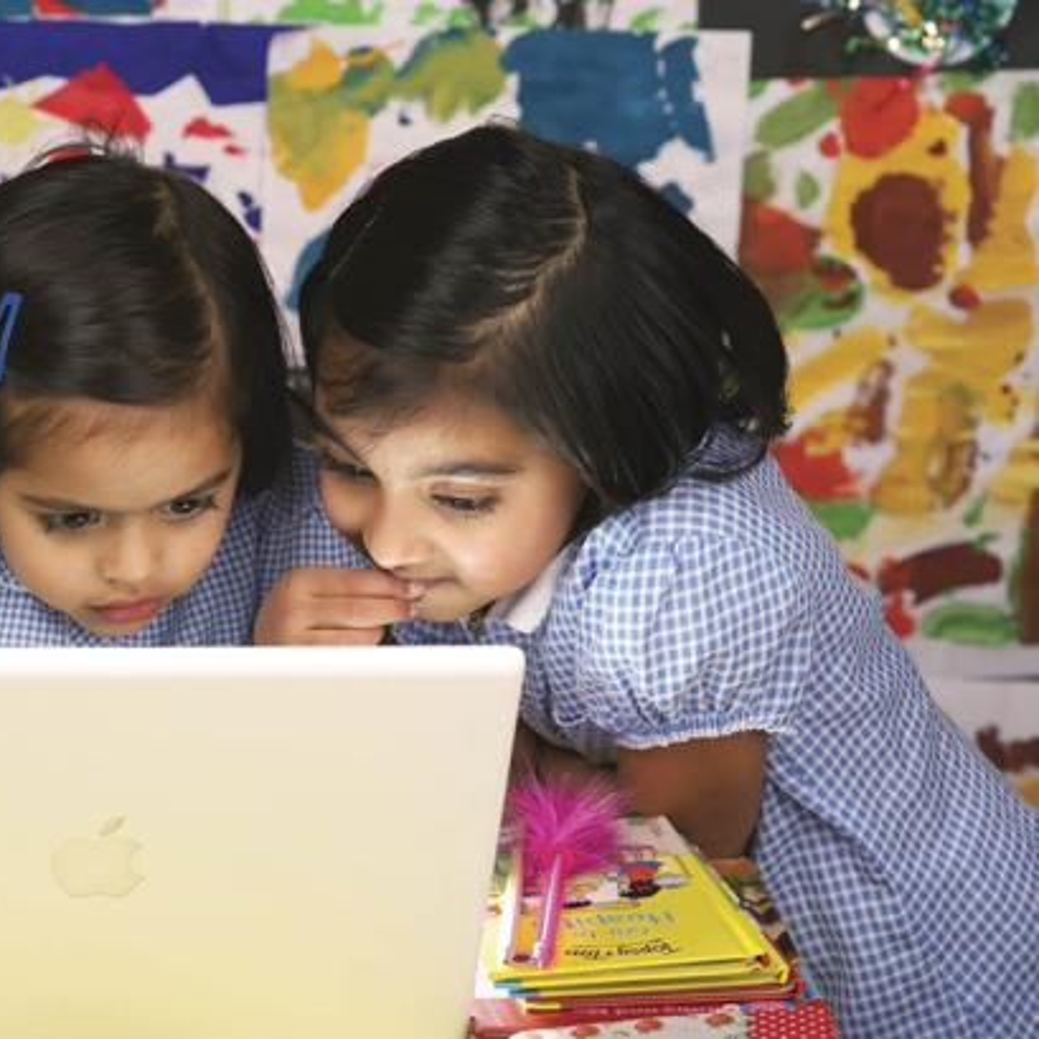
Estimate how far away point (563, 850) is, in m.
1.04
